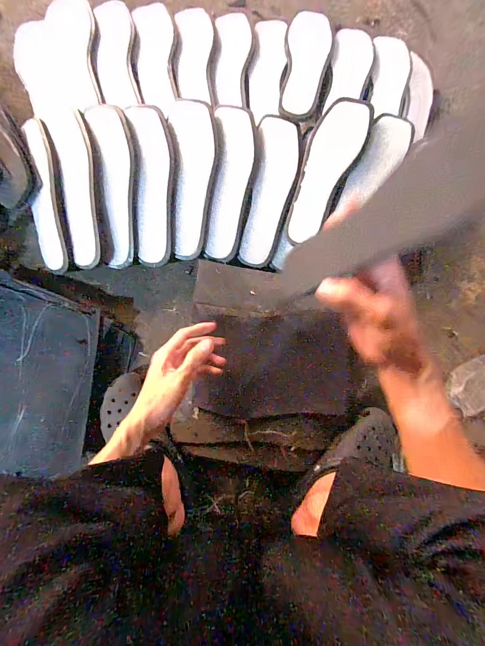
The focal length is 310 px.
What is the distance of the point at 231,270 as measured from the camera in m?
0.55

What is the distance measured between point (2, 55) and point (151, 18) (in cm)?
29.6

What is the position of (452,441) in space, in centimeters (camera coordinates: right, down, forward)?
(22.5, 12.7, 32.9)

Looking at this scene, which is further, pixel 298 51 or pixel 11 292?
pixel 298 51

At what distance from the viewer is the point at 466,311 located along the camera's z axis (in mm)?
647

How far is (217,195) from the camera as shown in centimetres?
52.7

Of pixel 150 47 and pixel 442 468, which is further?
pixel 150 47

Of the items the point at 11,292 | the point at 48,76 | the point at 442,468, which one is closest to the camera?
the point at 442,468

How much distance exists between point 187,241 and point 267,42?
40.2 cm

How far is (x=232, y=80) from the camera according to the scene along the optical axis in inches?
21.91

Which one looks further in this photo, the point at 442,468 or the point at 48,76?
the point at 48,76

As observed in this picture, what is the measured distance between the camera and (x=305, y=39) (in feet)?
1.82

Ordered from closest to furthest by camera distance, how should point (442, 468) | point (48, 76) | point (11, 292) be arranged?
point (442, 468) → point (11, 292) → point (48, 76)

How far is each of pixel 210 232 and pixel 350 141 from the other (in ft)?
0.90

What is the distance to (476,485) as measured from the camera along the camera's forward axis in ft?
1.05

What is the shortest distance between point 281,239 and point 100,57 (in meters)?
0.45

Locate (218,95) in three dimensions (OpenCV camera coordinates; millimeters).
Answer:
(-42, -404, 545)

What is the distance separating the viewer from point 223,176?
1.710 feet

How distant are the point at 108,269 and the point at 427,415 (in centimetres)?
51.7

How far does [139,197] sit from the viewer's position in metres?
0.52

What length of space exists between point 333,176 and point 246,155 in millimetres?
151

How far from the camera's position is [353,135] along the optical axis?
1.651 feet

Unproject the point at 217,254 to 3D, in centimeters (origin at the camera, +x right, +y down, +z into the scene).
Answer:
(-4.4, -12.3, 54.7)
